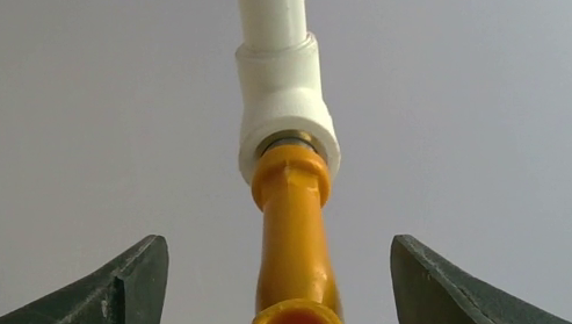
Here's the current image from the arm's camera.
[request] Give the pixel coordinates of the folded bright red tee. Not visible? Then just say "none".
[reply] none
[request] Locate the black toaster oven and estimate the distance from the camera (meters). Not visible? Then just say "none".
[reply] none
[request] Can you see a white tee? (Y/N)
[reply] Y
